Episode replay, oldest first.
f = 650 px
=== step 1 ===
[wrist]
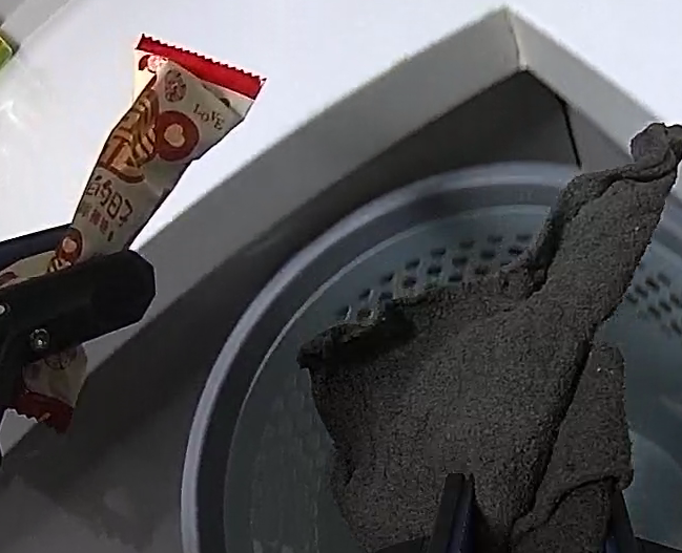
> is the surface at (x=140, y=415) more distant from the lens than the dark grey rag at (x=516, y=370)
Yes.
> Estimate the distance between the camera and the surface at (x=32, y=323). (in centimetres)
12.8 centimetres, roughly.
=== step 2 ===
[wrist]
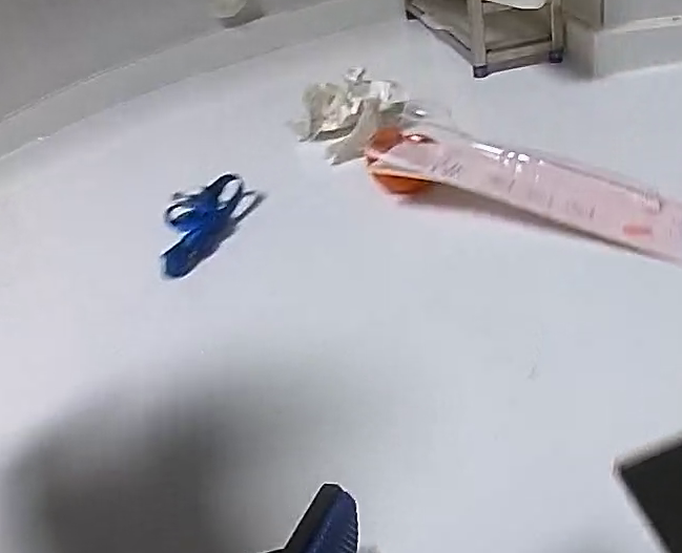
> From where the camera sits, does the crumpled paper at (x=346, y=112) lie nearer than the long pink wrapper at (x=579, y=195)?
No.
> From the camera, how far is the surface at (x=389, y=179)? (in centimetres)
Somewhere near 38.8 centimetres.
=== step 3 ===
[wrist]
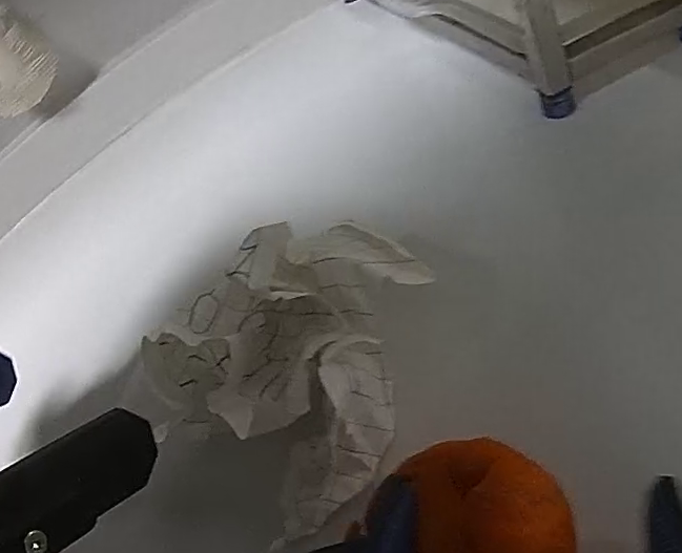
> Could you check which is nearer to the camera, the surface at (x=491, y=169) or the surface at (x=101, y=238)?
The surface at (x=491, y=169) sits closer.
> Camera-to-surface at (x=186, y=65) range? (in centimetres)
37.3 centimetres or so.
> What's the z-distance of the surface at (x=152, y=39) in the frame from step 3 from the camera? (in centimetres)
36.2 centimetres.
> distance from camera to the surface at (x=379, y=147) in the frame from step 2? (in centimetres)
The surface at (x=379, y=147) in the frame from step 2 sits about 38.0 centimetres away.
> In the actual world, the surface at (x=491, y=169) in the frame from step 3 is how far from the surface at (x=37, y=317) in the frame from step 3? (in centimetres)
Somewhere around 21.8 centimetres.
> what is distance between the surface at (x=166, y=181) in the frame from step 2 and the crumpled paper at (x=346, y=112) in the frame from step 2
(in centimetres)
They're about 15.3 centimetres apart.
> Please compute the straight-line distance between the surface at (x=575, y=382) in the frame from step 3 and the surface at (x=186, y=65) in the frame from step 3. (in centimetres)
Looks like 31.5 centimetres.
